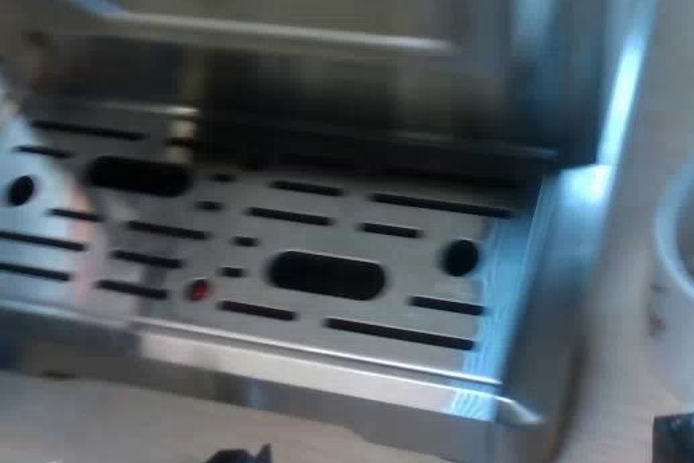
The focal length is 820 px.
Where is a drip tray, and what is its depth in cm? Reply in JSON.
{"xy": [395, 305], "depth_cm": 34.4}
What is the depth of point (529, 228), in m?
0.352
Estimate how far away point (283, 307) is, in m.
0.351
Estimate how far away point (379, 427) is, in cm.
34.9
